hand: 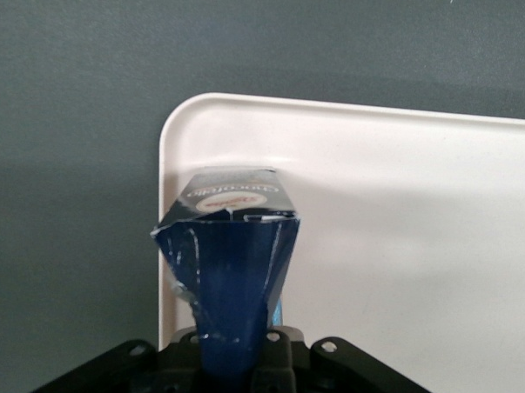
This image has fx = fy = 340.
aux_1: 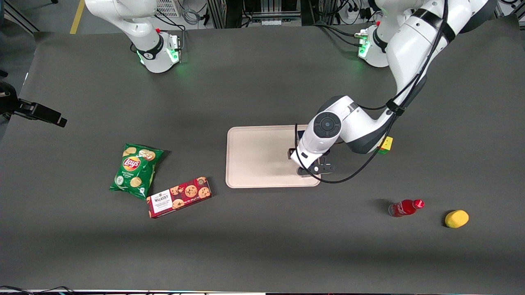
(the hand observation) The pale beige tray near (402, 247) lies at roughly 21.7 cm from the camera.
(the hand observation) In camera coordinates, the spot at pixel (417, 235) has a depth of 21.6 cm.
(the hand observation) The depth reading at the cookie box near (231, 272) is 9.8 cm.
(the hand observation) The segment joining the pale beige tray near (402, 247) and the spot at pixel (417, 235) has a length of 1.2 cm.
